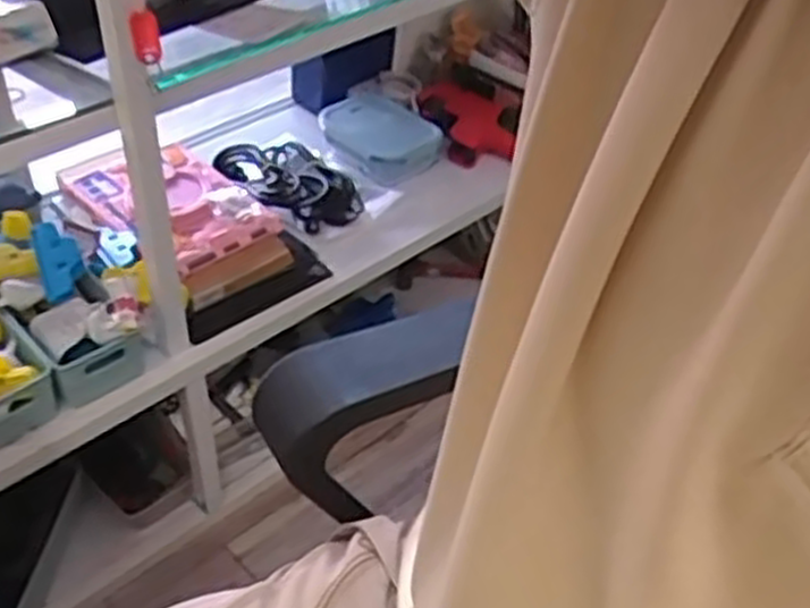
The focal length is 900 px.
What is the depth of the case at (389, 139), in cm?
132.4
